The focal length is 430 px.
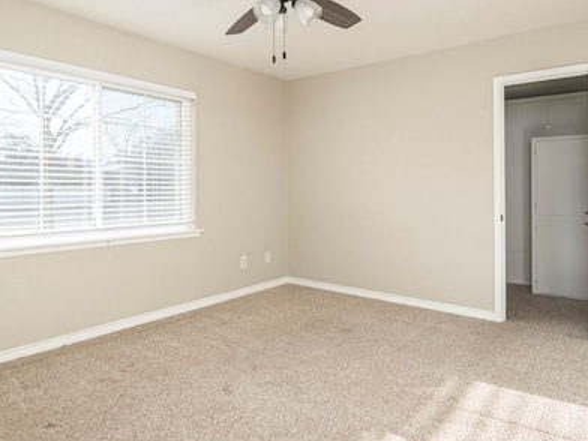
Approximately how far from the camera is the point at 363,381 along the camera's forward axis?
272cm

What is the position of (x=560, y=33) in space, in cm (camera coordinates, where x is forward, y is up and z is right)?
(355, 156, 220)

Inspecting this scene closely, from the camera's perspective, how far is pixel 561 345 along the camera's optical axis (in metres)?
3.37

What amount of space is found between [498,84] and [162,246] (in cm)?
339

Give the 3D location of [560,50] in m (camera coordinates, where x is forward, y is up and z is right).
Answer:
(3.56, 1.42, 2.20)

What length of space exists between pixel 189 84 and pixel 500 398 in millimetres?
3563

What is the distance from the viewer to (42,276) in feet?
10.1

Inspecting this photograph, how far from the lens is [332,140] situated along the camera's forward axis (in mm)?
4936

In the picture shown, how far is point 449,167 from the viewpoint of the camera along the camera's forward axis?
13.6 ft

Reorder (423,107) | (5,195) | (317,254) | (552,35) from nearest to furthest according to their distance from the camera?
(5,195) < (552,35) < (423,107) < (317,254)

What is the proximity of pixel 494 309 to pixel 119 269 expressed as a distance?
3.34 metres

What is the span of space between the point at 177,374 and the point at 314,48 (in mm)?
3061

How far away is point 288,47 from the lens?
3940 mm

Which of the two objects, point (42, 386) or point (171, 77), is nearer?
point (42, 386)

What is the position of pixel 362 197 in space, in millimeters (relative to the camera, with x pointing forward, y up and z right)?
(4760, 271, 750)

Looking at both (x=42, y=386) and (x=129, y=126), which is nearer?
(x=42, y=386)

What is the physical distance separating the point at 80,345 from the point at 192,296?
120cm

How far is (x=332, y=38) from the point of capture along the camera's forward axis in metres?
3.72

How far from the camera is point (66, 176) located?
325 cm

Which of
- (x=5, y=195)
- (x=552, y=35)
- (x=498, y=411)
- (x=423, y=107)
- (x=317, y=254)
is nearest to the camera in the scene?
(x=498, y=411)

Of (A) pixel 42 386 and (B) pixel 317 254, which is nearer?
(A) pixel 42 386

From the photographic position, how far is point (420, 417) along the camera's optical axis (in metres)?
2.31

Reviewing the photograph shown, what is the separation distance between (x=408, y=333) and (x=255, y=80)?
124 inches
